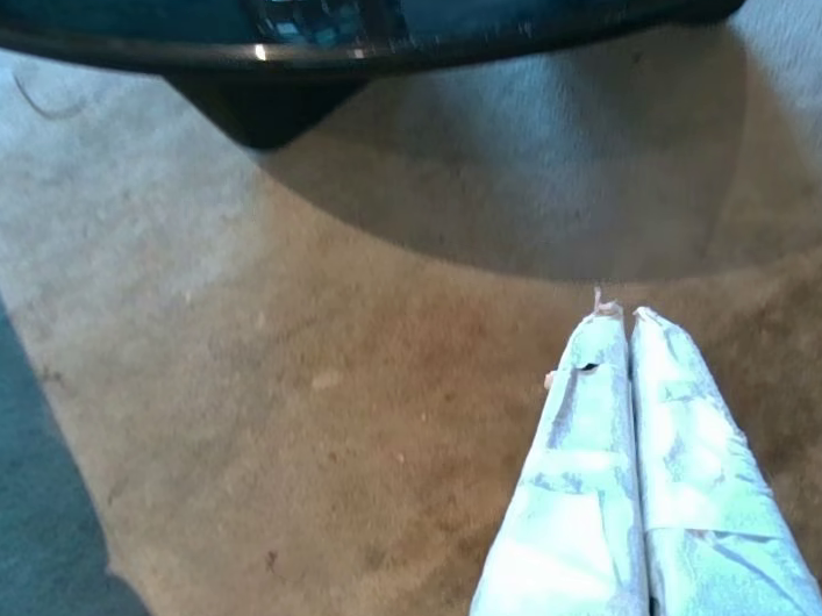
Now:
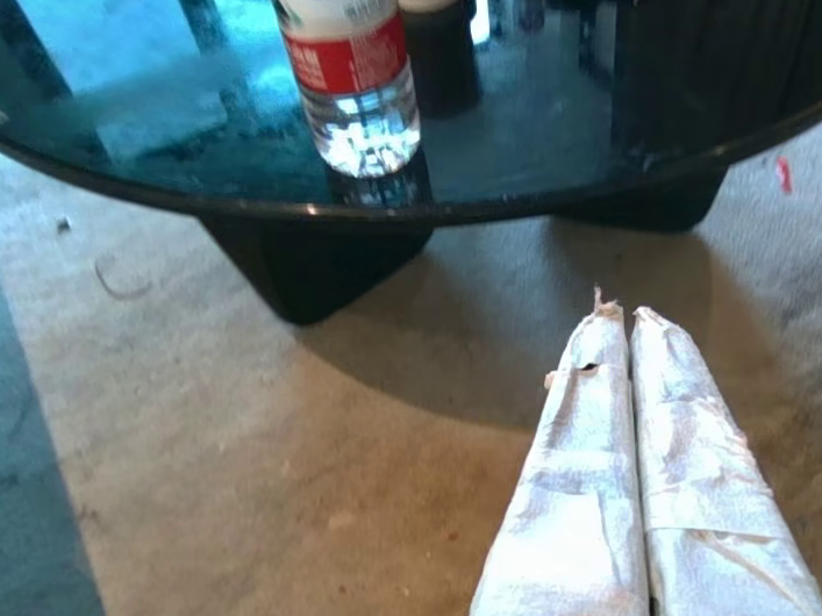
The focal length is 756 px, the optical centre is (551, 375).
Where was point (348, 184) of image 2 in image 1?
[264, 8]
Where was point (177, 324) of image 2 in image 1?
[121, 150]
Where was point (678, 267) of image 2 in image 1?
[707, 74]
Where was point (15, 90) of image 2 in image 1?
out of view
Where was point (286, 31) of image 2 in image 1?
out of view
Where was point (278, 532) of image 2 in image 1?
[259, 394]
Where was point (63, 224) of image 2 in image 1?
out of view
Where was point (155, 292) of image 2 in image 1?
[90, 109]
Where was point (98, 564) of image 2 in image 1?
[69, 430]
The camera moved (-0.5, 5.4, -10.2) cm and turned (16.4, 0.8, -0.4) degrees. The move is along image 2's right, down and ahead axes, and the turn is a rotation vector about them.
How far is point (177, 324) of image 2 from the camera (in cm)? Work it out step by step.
Same point in image 1: (121, 150)
Lens distortion: small
Without the rotation = (121, 150) rotated by (-16.4, -0.8, 0.4) degrees = (126, 369)
Parallax in x = 126 - 177 = -51 px
Pixels from centre = 126 - 551 = -425 px
Depth = (focal length * move right - pixels from centre * move ahead) / parallax = (756 * (-0.5) - (-425) * (-10.2)) / (-51) = (-378 - 4335) / (-51) = -4713 / (-51) = 92.4 cm
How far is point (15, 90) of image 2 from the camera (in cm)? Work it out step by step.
Same point in image 1: out of view, so can't triangulate
Estimated depth: about 50.1 cm
